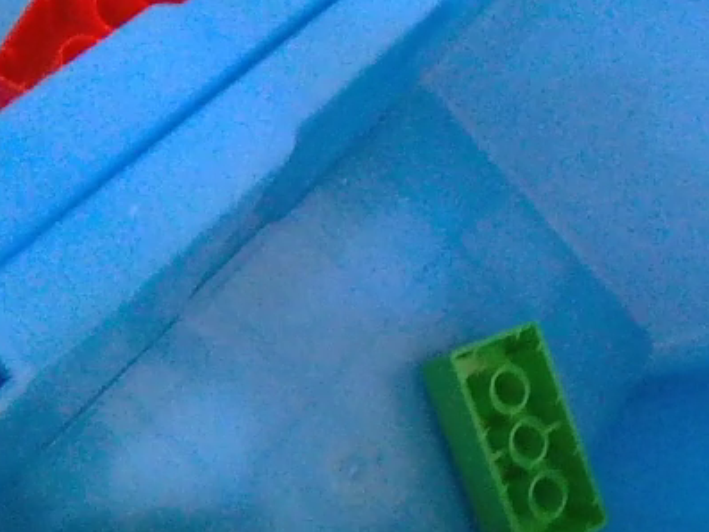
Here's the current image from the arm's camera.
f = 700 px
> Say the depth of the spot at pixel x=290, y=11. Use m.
0.093
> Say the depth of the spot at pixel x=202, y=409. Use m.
0.181
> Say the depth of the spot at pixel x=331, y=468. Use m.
0.190
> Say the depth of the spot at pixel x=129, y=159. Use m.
0.082
